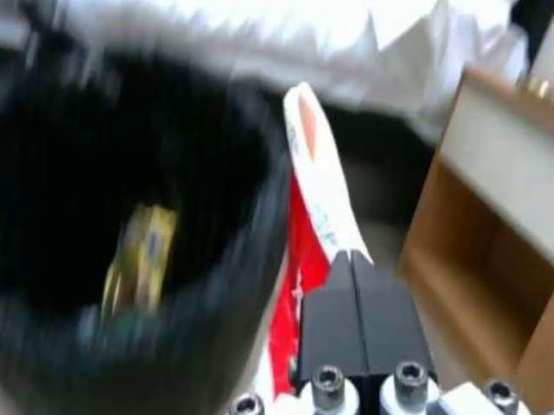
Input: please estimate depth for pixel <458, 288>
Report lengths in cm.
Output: Approximately 99.4 centimetres.
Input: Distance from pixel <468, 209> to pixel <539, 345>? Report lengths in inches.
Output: I get 15.2 inches.
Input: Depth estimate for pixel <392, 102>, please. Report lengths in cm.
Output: 90.6 centimetres.
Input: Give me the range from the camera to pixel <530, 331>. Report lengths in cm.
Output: It's about 92.5 centimetres away.
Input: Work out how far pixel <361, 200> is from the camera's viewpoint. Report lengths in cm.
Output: Approximately 121.6 centimetres.
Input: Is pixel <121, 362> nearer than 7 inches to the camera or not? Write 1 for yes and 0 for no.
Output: 0
